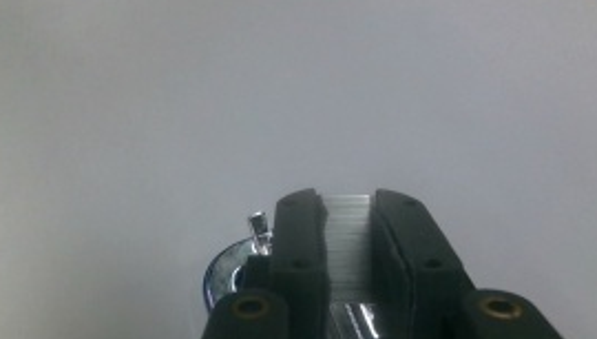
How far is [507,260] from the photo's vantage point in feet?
0.568

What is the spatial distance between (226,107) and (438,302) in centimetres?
15.7

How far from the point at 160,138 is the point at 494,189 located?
13.8cm

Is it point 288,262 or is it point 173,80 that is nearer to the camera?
point 288,262

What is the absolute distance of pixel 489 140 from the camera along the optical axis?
200 mm

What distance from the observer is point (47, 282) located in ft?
0.569

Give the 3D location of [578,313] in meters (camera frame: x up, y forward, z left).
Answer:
(-0.050, 0.162, -0.097)

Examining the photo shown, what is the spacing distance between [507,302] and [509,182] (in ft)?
0.441

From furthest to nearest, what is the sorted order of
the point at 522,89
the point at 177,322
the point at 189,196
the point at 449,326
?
the point at 522,89, the point at 189,196, the point at 177,322, the point at 449,326

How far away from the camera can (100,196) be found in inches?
7.52

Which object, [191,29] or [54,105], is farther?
[191,29]

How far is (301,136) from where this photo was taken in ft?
0.666

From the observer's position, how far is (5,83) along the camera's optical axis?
22.3cm

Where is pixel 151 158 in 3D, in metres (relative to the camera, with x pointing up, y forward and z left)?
(0.004, 0.200, 0.061)

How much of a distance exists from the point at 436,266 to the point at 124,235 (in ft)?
0.459

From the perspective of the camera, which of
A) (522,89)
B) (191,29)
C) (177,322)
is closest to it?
(177,322)

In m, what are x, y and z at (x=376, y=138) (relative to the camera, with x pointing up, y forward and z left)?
(0.013, 0.202, -0.033)

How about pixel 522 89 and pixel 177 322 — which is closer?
pixel 177 322

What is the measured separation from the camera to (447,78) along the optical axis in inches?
8.54

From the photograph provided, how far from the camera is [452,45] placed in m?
0.227

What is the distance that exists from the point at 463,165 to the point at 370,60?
65 mm

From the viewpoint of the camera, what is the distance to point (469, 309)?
0.065m

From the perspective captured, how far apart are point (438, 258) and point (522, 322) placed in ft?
0.051
